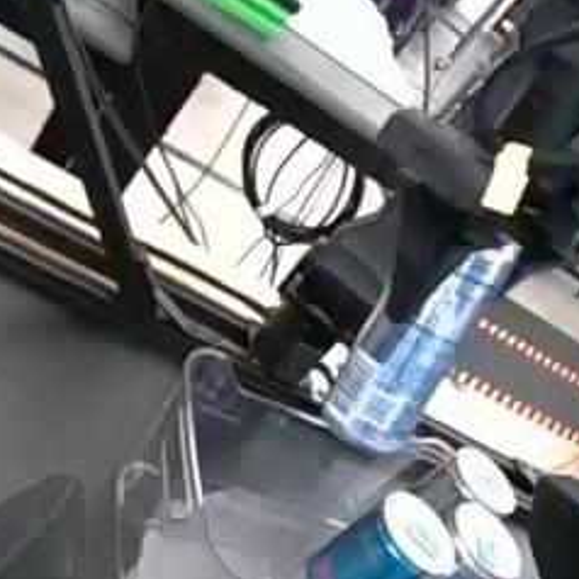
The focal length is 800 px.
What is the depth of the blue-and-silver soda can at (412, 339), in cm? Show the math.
True span ≈ 11.5 cm
Edge pixels: (347, 441), (465, 259)
Span in the image = √((465 - 347)² + (441 - 259)²) = 217 px
Depth = focal length · true span / span in the image = 800 · 11.5 / 217 = 42.4 cm
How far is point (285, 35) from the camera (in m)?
0.936
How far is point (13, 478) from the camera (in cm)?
48.0
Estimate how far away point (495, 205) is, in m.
0.341
